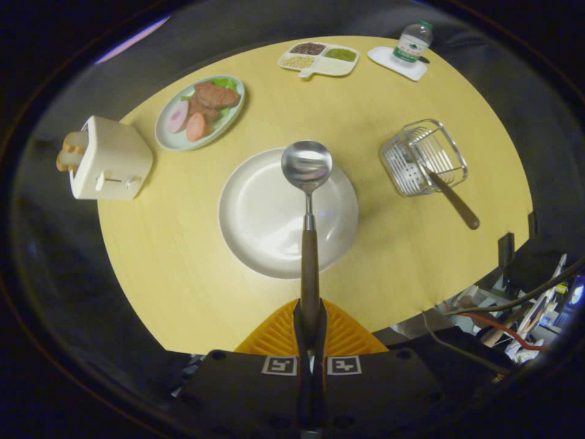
- nearer the camera, the point at 342,194 or the point at 157,213: point at 342,194
- nearer the camera, the fork @ 450,196 or the bench @ 174,268: fork
- viewer distance to the plate @ 259,219 (m): 0.304
- camera depth of the point at 264,147 (m): 0.309
- shallower of the point at 401,192 and the point at 183,237: point at 401,192
- the point at 379,187 camera range (m): 0.288
